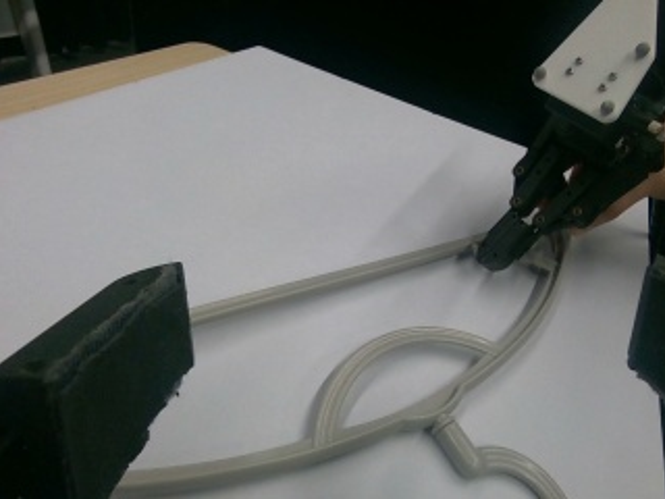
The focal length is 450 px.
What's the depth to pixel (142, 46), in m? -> The range from the camera to pixel (142, 46) is 1.489 m.
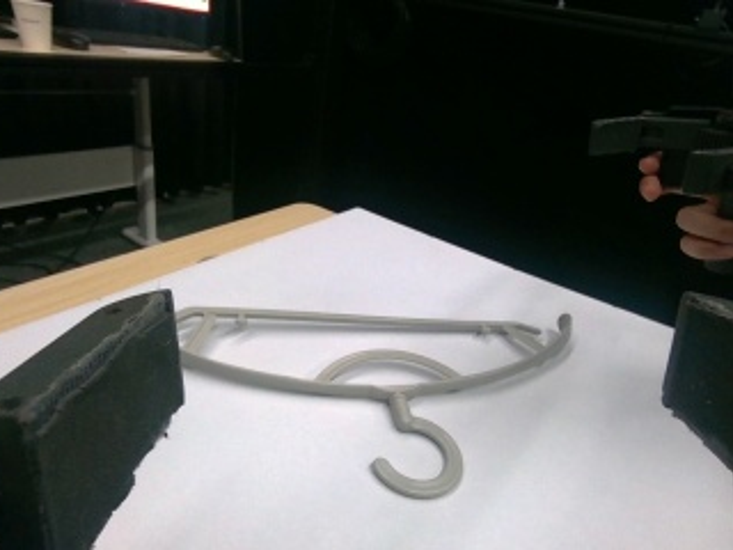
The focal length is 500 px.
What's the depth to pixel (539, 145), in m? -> The range from the camera to pixel (539, 145) is 0.986 m.
